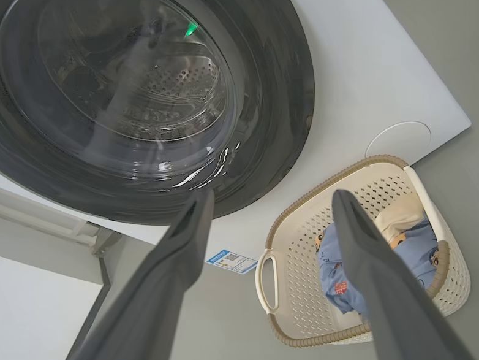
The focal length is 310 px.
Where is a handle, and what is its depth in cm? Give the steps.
Position in the image: (267, 256)
Opposite edges: (264, 250), (268, 313)
Size in the image = √((268 − 264)² + (313 − 250)²) = 63 px
Physical size ≈ 9.3 cm
Distance from the camera = focal length × physical size ÷ size in the image = 310 × 9.3 ÷ 63 = 45.8 cm
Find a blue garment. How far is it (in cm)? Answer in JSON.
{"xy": [418, 247], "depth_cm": 33.8}
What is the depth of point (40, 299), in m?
1.265
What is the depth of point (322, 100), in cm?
40.6
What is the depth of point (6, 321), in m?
1.206
